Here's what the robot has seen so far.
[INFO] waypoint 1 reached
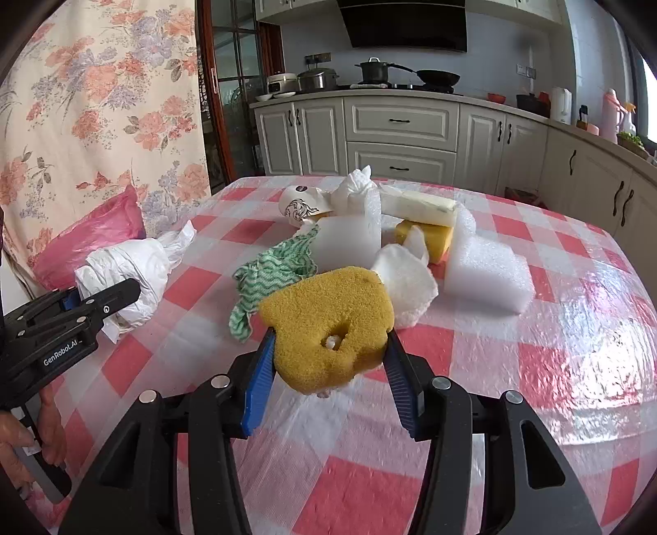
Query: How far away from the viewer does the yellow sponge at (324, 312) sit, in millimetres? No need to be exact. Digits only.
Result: 120
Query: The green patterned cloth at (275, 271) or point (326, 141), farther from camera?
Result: point (326, 141)
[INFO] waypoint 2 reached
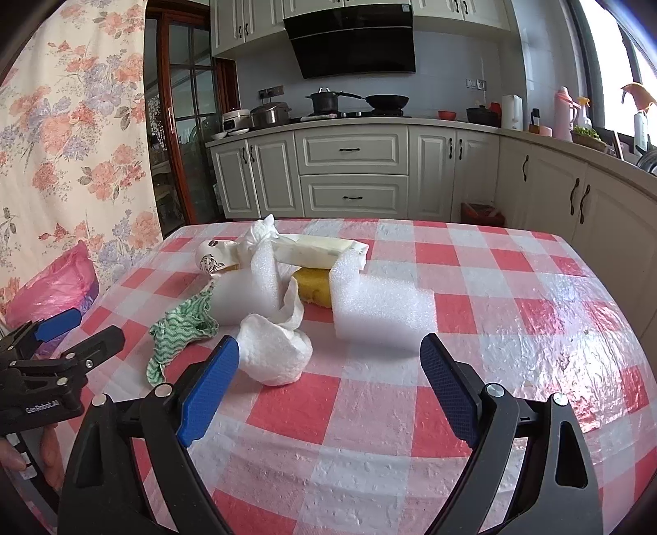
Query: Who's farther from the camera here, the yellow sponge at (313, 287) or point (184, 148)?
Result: point (184, 148)
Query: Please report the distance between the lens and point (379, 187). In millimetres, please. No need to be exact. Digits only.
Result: 1558
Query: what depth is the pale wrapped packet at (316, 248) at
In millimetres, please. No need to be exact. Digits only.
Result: 241
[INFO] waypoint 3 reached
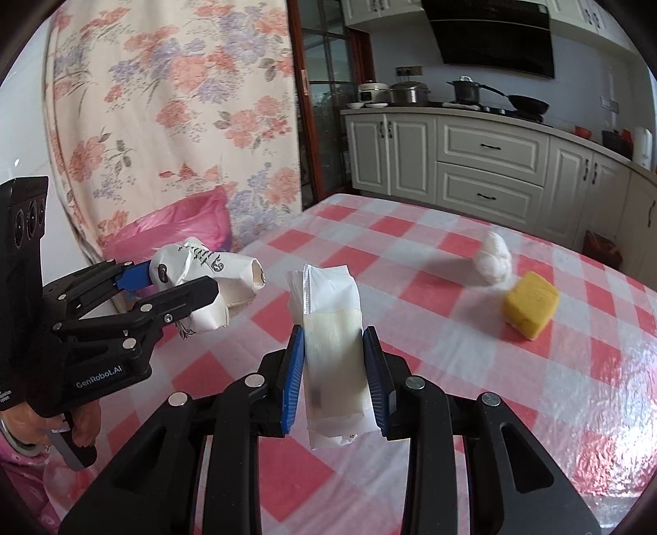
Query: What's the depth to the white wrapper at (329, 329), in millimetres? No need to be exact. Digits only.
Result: 118
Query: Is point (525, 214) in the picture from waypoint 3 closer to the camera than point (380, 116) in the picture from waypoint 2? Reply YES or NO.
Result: YES
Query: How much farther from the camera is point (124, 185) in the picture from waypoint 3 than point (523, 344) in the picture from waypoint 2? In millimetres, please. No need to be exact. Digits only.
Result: 232
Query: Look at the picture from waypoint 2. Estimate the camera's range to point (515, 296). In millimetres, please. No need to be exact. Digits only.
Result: 227
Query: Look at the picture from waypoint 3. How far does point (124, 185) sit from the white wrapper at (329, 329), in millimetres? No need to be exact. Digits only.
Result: 594
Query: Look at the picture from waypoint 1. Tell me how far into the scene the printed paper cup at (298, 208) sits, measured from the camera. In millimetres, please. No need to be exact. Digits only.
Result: 263
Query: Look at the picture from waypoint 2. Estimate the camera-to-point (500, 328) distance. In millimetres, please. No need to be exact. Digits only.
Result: 197
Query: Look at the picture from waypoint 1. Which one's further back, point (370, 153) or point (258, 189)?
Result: point (370, 153)
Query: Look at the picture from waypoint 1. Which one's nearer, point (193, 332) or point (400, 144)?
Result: point (193, 332)
